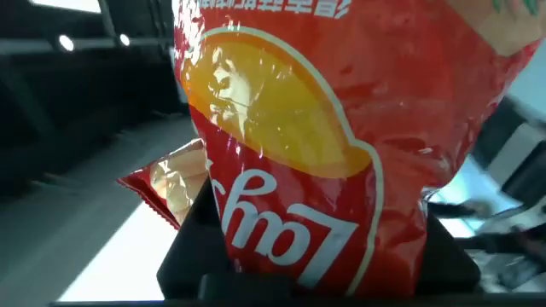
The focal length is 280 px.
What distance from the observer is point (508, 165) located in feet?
1.00

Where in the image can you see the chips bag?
(299, 145)
